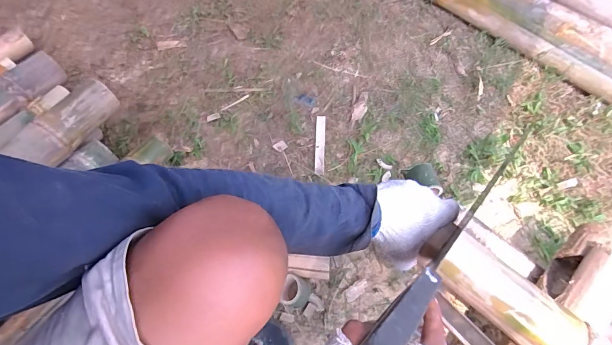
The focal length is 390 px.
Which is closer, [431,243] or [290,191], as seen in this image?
[290,191]

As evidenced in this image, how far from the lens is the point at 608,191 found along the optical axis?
0.845m

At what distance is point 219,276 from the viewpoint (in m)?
0.244

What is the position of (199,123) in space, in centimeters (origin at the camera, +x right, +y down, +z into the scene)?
(-24.7, -11.3, 90.3)

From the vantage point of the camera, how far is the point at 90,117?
2.321 ft

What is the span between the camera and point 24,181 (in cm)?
23.8

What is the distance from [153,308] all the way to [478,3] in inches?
45.60

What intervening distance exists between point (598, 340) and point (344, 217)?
1.090ft

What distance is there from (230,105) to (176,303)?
74.4 centimetres

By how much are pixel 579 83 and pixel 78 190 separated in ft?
3.718

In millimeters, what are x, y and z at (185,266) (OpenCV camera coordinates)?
(-77, 60, 248)

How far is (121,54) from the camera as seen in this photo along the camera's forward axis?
102.7cm

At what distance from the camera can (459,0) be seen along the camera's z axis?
1.123 meters

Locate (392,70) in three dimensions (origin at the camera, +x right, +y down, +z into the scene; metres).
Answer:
(0.225, -0.267, 1.018)

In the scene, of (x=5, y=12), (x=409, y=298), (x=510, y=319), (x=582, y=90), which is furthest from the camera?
(x=5, y=12)

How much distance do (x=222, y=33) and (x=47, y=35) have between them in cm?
47.3

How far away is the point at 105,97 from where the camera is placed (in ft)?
2.360

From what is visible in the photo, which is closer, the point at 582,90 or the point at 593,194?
the point at 593,194

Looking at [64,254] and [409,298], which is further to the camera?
[409,298]

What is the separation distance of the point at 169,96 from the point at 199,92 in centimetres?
7.2

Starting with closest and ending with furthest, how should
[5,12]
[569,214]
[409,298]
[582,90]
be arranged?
[409,298]
[569,214]
[582,90]
[5,12]

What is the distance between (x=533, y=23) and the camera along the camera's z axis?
106.6cm

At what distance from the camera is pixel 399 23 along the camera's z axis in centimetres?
113.0
